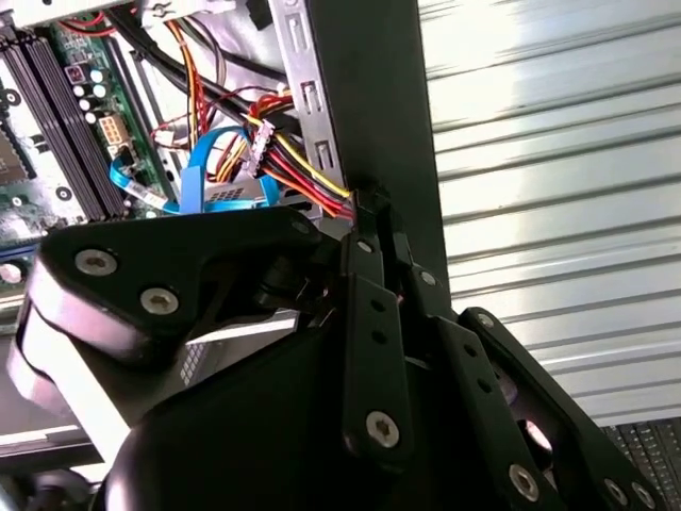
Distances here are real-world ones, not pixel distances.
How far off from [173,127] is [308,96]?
0.200 m

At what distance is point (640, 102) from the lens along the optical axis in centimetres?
31.6

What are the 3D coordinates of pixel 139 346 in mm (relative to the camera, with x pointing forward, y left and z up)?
(69, 33, -15)

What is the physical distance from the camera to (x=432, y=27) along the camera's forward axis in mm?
292

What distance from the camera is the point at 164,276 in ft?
0.254

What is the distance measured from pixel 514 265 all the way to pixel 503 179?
86 mm

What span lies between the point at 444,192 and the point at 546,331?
0.622 feet

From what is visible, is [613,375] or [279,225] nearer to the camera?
[279,225]

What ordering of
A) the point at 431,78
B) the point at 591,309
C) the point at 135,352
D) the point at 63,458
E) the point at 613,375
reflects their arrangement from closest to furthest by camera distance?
the point at 135,352, the point at 63,458, the point at 431,78, the point at 591,309, the point at 613,375

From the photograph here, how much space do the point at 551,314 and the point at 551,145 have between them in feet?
0.562

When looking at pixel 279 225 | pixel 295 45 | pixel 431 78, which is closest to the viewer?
pixel 279 225

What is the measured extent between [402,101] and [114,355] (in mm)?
125

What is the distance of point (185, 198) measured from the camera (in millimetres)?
151

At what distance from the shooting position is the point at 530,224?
1.199 ft

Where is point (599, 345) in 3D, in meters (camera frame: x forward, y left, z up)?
(0.428, -0.267, -0.094)

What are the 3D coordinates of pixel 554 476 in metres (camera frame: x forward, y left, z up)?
(0.091, -0.047, -0.049)

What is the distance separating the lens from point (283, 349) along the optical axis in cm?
8.0

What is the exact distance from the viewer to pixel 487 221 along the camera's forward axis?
36.5 cm

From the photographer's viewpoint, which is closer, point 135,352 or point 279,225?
point 135,352

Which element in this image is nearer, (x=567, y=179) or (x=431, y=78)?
(x=431, y=78)

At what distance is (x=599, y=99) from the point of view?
31.5 cm

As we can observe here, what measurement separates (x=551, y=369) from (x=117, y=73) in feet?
1.576

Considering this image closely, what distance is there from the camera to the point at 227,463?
0.057 meters
